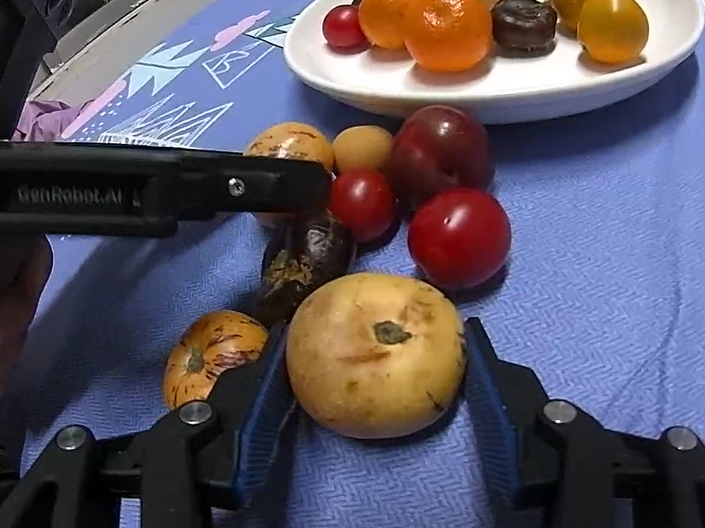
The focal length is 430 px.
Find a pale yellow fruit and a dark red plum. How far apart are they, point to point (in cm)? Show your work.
Pale yellow fruit: pixel (376, 353), depth ≈ 9.6 cm
Dark red plum: pixel (439, 154), depth ≈ 14.1 cm
Gap across the image ≈ 5.8 cm
Depth gap = 14.1 − 9.6 = 4.5 cm
Total distance = √(gap across the image² + depth gap²) = √(5.8² + 4.5²) = 7.3 cm
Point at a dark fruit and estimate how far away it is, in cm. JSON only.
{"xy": [304, 263], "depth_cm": 13.8}
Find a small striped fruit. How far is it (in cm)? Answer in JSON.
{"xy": [214, 355], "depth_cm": 11.6}
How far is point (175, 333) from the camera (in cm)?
16.1
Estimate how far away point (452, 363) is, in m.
0.101
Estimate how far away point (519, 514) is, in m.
0.088
